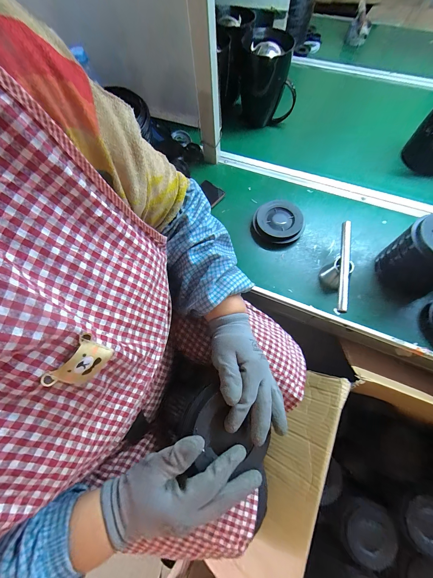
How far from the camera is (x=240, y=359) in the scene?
0.968ft

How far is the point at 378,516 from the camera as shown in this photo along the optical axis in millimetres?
531

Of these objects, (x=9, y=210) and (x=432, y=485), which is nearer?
(x=9, y=210)

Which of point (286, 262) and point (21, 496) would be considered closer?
point (21, 496)

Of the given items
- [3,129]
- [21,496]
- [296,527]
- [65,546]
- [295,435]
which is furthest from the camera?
[295,435]

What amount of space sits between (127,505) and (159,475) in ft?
0.14

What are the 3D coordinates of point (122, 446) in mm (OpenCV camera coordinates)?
(-128, 216, 325)

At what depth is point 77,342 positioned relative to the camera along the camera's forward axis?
0.18 meters

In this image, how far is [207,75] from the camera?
486 millimetres

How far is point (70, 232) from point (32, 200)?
0.03 m

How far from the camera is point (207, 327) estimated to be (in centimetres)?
38.3

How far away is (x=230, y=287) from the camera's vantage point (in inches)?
12.60

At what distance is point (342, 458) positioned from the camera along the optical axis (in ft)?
1.98

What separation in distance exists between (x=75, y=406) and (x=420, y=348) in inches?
22.78

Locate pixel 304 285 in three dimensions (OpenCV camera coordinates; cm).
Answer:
(19.3, -0.7, 52.2)

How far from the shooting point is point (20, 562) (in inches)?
8.24

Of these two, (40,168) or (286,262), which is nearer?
(40,168)

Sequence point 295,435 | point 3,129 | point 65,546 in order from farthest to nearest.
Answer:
point 295,435 → point 65,546 → point 3,129

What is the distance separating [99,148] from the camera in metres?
0.21

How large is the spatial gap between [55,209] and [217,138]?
0.55 m

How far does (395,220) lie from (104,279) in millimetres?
668

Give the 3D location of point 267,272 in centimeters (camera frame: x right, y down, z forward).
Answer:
(11.9, -3.8, 55.6)

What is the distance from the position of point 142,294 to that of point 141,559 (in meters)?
1.40
